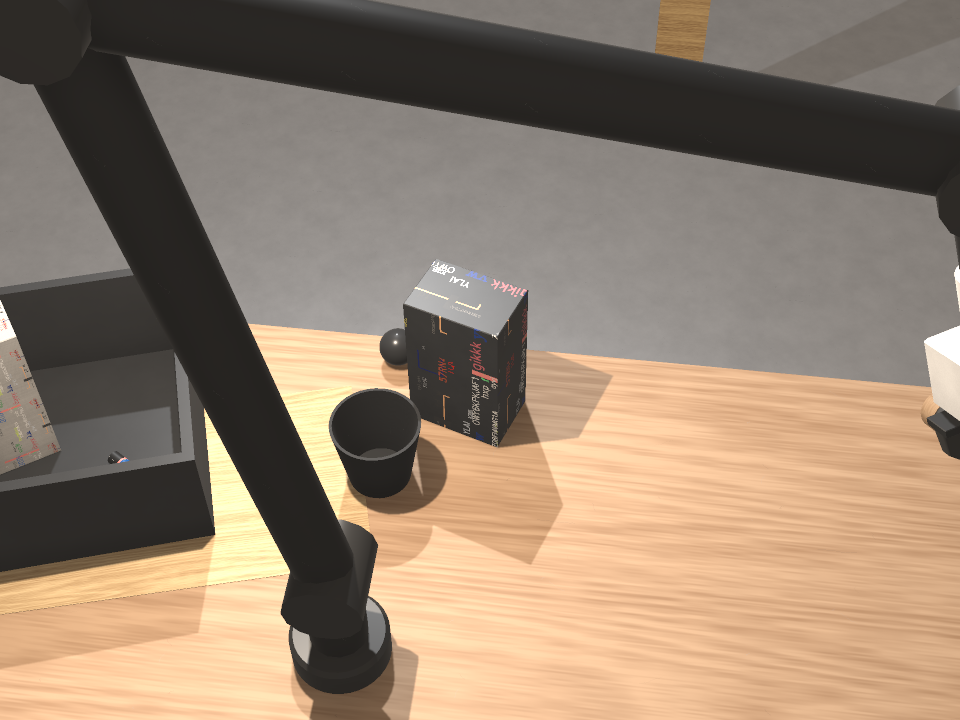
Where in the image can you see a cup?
(376,436)

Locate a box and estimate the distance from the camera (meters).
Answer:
(467, 351), 1.280 meters

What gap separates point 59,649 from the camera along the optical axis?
48.11 inches

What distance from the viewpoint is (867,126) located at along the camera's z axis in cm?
77.8

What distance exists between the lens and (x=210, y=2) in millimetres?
707

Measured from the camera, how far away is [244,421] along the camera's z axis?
0.939 metres

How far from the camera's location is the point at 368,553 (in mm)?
1126

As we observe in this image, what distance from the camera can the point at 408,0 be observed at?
3369 millimetres

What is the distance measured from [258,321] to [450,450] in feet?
4.437

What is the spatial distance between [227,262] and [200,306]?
193.5 centimetres

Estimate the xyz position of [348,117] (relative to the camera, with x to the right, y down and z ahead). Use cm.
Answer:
(-29.9, -55.1, 306.5)

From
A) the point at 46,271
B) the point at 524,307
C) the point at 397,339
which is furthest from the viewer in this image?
the point at 46,271

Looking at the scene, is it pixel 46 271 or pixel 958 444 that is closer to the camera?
pixel 958 444

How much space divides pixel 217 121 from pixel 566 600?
6.812 feet

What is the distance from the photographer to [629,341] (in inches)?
102.52

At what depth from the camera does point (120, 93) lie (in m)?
0.749

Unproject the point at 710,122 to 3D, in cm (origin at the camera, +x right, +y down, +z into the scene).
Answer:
(13.1, -13.4, 76.3)

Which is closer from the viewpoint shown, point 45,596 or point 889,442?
point 45,596

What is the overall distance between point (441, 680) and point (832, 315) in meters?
1.661
